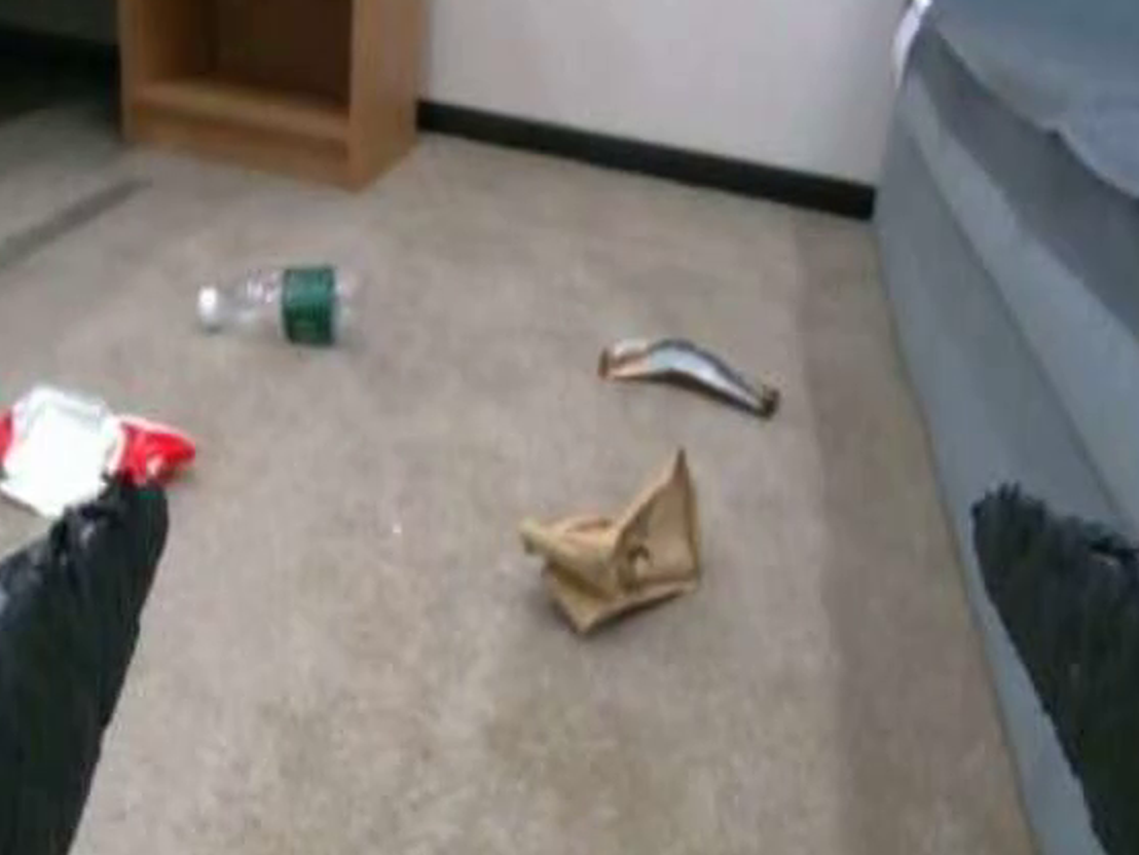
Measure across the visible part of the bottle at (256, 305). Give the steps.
Actual size ≈ 16.7 cm
Edges: (198, 305), (350, 305)
Apparent size = 350 - 198 = 152 px
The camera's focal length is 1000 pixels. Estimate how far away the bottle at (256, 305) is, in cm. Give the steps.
Distance from the camera = focal length × actual size / apparent size = 1000 × 16.7 / 152 = 109.9 cm
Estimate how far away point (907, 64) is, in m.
1.42
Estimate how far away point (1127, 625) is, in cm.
9.9
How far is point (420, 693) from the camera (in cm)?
69.3
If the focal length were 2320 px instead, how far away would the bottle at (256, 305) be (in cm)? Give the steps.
Distance from the camera = focal length × actual size / apparent size = 2320 × 16.7 / 152 = 254.9 cm
